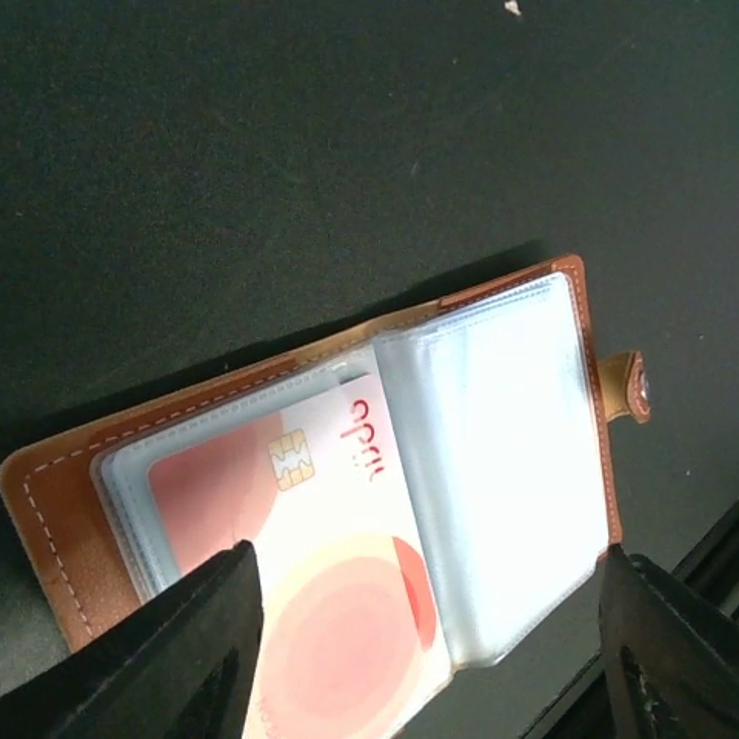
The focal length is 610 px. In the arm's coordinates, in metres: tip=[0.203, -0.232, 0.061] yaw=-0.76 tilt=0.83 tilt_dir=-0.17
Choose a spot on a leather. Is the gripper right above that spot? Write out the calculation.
Leather: at (48, 491)
Going straight down, the gripper lands at: (295, 526)
Error right in the picture ≈ -0.045 m
Error up in the picture ≈ 0.012 m
Picture right, in the arm's axes = (cos(yaw), sin(yaw)) = (cos(-0.76), sin(-0.76)) = (0.725, -0.689)
Picture up, in the arm's axes = (-sin(yaw), cos(yaw)) = (0.689, 0.725)
Move = error right × picture right + error up × picture up = -0.045 × (0.725, -0.689) + 0.012 × (0.689, 0.725) = (-0.024, 0.040) m
Target = tip + move = (0.203, -0.232) + (-0.024, 0.040) = (0.179, -0.192) m
Length of the move = √((-0.024)² + 0.040²) = 0.047 m
Lined up (within 0.02 m)? 0.047 ≥ 0.02, so no
